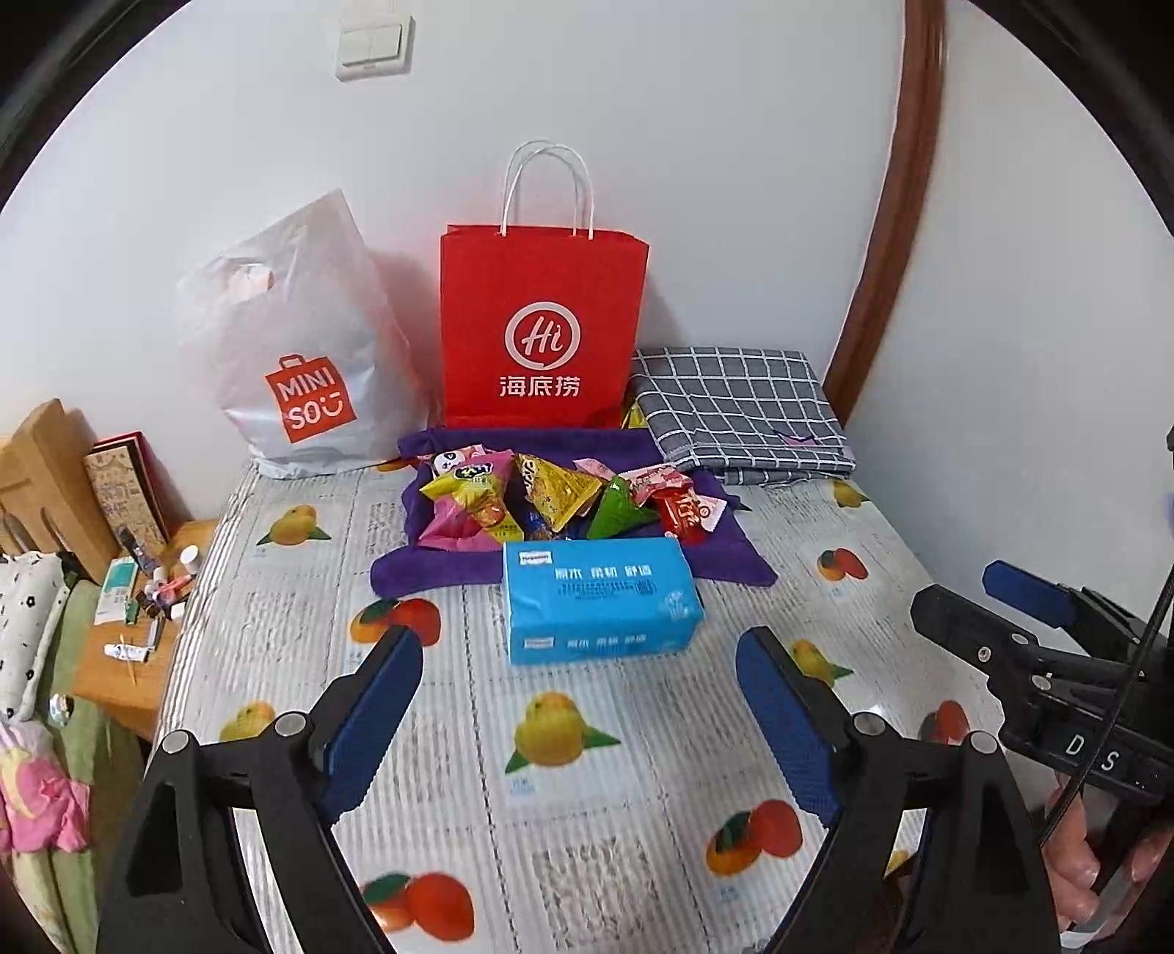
Panning which way, right or left, would carry the white plastic shopping bag @ (291, 332) out of view before it ever reaches the centre? right
If a short strip of tape had to go all the way around its width, which is it more likely to reach around, the blue tissue pack or the grey checked cloth @ (748, 415)? the blue tissue pack
If you wanted to hide one of these under the other, which would go on top, the blue tissue pack or the grey checked cloth @ (748, 415)? the grey checked cloth
